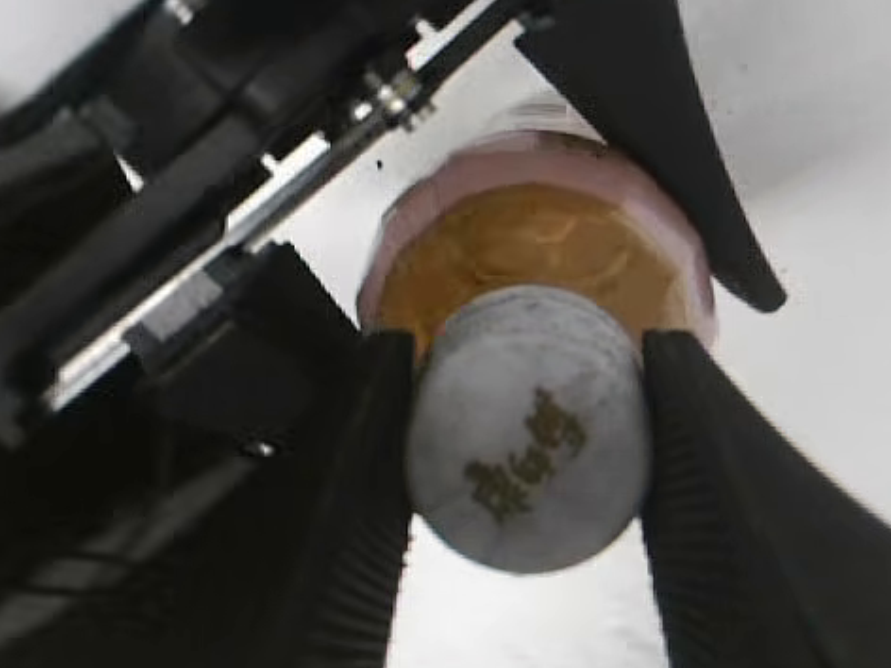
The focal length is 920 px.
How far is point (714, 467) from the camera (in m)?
0.085
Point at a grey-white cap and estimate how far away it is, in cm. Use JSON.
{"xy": [529, 453], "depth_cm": 10.2}
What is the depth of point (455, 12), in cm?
14.7
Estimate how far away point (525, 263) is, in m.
0.136
